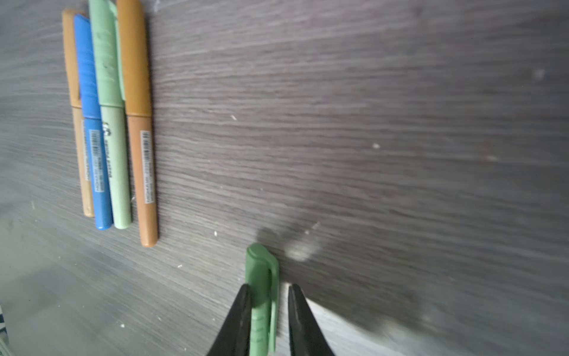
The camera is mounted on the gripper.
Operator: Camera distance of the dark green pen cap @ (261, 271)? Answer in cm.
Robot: 9.4 centimetres
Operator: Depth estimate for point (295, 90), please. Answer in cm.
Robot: 8.6 centimetres
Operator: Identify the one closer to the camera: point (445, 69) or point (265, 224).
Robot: point (445, 69)
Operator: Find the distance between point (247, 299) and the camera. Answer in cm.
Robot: 8.2 centimetres
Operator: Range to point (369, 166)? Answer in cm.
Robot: 7.8 centimetres
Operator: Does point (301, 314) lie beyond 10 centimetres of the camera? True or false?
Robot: false
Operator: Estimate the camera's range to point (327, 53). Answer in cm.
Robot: 7.8 centimetres
